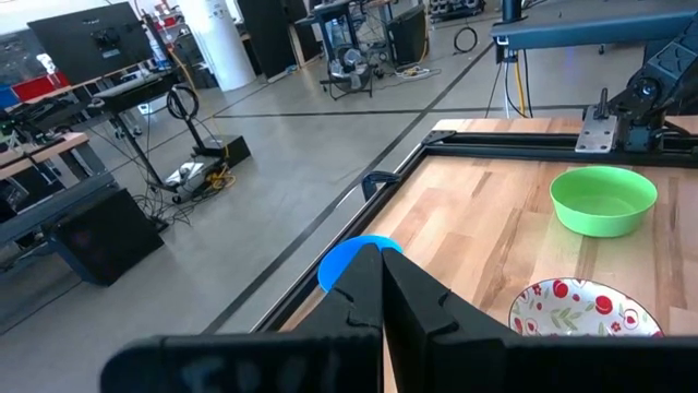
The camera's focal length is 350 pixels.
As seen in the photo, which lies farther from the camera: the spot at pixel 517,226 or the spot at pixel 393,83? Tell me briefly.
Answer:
That's the spot at pixel 393,83.
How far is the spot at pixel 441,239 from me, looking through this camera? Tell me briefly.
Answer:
Close to 1.8 feet.
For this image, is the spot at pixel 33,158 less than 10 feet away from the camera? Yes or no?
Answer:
yes
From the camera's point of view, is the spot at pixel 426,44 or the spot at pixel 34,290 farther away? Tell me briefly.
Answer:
The spot at pixel 426,44, I'd say.
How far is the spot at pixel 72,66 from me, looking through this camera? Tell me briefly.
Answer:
About 8.2 feet from the camera.
